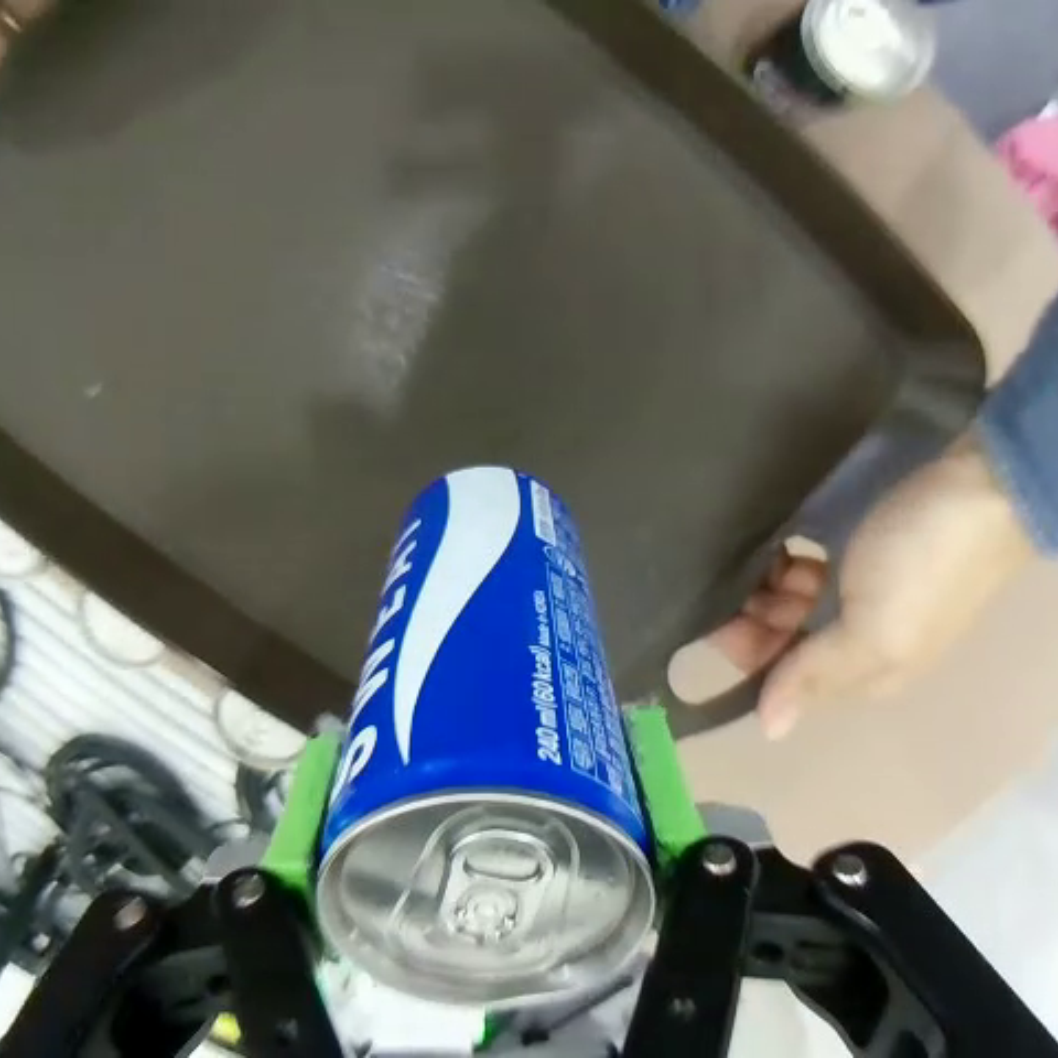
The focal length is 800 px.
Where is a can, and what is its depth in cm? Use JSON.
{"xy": [488, 838], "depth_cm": 10.4}
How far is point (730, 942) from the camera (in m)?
0.083
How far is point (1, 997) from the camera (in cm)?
73.4
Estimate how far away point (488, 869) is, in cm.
10.5
